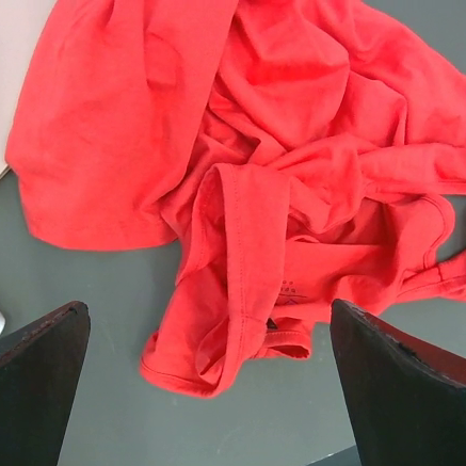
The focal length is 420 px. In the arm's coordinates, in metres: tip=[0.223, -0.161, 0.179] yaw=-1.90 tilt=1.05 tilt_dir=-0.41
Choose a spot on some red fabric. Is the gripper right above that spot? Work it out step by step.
Red fabric: at (292, 138)
Spot straight below the gripper: (184, 319)
Offset right in the image ≈ 0.073 m
Offset up in the image ≈ 0.123 m
Image right, in the arm's axes = (cos(yaw), sin(yaw)) = (cos(-1.90), sin(-1.90)) = (-0.323, -0.946)
Image up, in the arm's axes = (-sin(yaw), cos(yaw)) = (0.946, -0.323)
Move = offset right * image right + offset up * image up = 0.073 * (-0.323, -0.946) + 0.123 * (0.946, -0.323) = (0.093, -0.109) m
Target = tip + move = (0.223, -0.161) + (0.093, -0.109) = (0.316, -0.270) m
Distance to move = sqrt(0.093^2 + (-0.109)^2) = 0.143 m
Lined up (within 0.02 m)? 0.143 >= 0.02, so no
